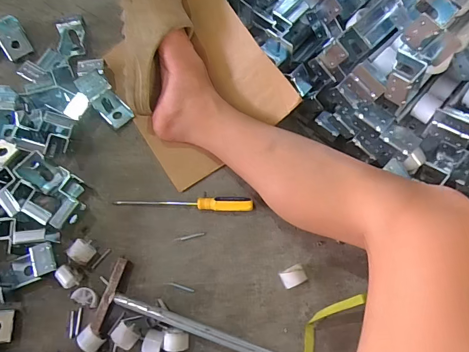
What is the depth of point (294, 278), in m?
0.523
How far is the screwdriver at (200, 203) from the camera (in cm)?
57.4
